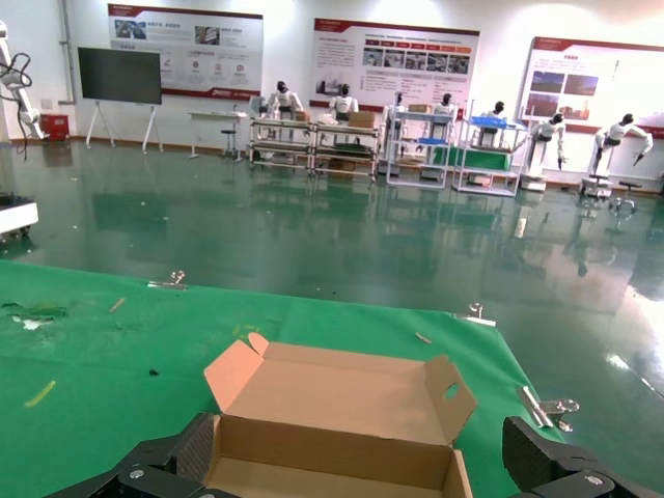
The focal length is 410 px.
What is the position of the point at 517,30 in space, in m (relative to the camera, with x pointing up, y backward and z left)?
(2.895, -5.265, -2.395)

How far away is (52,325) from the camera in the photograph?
2.047ft

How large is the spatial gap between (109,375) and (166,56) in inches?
252.84

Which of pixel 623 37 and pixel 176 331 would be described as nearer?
pixel 176 331

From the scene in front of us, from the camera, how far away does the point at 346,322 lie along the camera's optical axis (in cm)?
71.9

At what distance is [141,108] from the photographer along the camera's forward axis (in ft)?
19.670

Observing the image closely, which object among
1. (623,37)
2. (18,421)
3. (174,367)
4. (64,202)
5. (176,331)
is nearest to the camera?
(18,421)

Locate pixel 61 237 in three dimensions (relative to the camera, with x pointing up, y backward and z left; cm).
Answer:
(10.2, -281.6, 190.6)

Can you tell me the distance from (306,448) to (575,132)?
6321 millimetres

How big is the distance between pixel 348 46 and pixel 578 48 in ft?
9.829

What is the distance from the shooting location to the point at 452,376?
51.2 centimetres

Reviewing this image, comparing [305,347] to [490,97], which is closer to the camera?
[305,347]

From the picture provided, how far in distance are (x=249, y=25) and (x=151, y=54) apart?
1.454m

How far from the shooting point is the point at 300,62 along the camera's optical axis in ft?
18.708

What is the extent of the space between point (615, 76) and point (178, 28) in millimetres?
5949

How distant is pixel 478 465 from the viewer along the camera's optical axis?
0.431 m

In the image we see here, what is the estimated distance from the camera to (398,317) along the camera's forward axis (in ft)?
2.466

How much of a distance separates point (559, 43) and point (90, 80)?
21.232 feet

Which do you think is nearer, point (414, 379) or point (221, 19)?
point (414, 379)

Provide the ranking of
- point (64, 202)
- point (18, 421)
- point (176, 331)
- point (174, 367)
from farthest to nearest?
point (64, 202)
point (176, 331)
point (174, 367)
point (18, 421)

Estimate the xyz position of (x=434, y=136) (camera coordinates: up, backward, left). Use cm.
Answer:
(154.0, -542.3, -133.6)

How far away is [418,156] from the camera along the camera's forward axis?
554.5cm

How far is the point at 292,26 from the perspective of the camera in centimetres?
558.6
